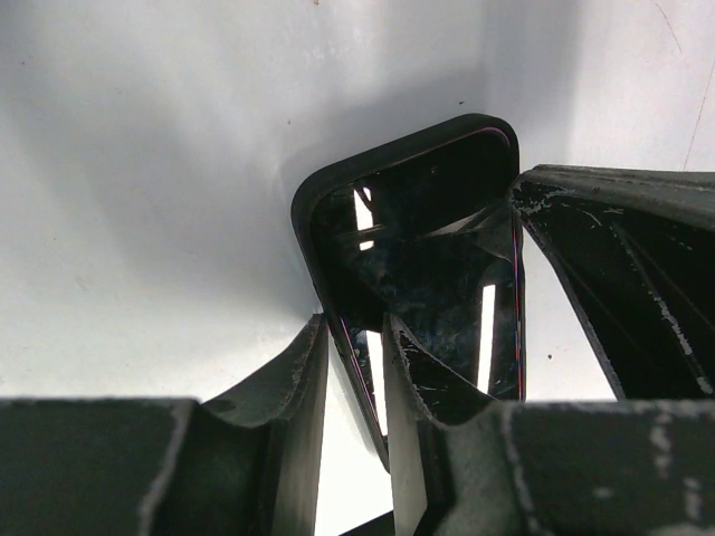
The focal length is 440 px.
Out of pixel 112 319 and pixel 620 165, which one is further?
pixel 620 165

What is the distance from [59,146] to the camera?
101 millimetres

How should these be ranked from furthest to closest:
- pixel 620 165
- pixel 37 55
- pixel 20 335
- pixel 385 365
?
pixel 620 165
pixel 385 365
pixel 20 335
pixel 37 55

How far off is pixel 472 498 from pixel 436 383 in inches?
1.38

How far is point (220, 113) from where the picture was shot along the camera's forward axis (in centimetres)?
11.2

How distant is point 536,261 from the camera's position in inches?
7.29

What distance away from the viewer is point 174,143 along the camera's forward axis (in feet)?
0.363

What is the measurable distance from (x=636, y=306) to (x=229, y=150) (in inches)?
4.55

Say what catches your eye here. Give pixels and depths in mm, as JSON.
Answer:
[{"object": "phone case", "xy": [394, 151], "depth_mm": 127}]

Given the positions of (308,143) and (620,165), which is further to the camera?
(620,165)

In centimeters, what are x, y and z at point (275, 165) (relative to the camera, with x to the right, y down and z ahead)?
(-2.4, -3.0, 12.3)

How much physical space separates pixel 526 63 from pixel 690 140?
0.331 feet

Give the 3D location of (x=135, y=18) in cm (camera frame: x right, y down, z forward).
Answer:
(-5.0, -5.6, 9.6)

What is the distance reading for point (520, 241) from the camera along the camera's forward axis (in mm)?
163

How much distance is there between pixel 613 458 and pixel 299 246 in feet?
0.377

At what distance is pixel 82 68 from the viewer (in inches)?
3.80

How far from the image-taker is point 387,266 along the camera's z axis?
143 mm

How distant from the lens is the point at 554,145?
15.9 cm
